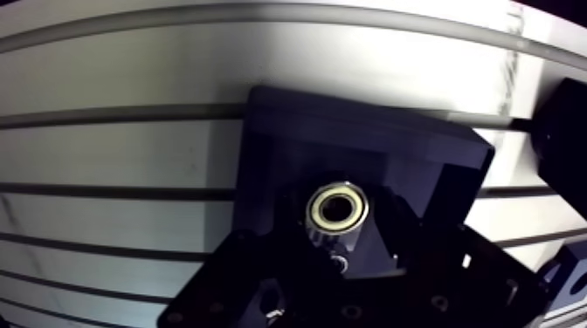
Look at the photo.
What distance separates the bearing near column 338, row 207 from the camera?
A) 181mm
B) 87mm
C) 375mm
A

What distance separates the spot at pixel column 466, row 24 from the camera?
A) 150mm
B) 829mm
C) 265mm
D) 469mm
A

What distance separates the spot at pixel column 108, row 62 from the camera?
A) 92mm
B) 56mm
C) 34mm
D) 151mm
D

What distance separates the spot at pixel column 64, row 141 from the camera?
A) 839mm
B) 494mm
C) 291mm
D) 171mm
D

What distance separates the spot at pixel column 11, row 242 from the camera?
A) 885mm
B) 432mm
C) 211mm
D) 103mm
C

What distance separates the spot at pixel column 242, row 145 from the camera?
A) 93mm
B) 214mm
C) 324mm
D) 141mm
D

